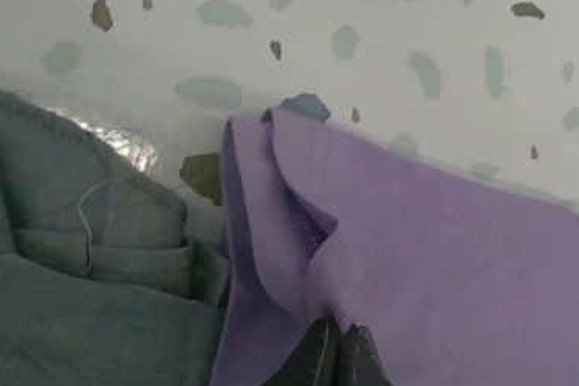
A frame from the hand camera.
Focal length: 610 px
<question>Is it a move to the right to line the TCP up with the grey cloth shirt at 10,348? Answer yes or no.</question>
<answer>no</answer>
